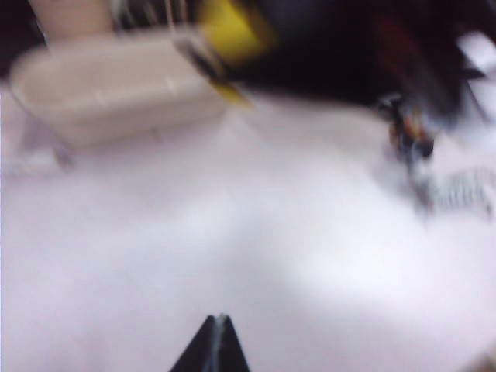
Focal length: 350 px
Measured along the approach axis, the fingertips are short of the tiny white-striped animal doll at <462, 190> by 17.6 centimeters.
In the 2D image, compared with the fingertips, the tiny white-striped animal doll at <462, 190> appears higher.
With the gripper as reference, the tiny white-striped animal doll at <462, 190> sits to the right.
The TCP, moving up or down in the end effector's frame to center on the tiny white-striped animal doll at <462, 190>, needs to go 5.6 centimeters down.
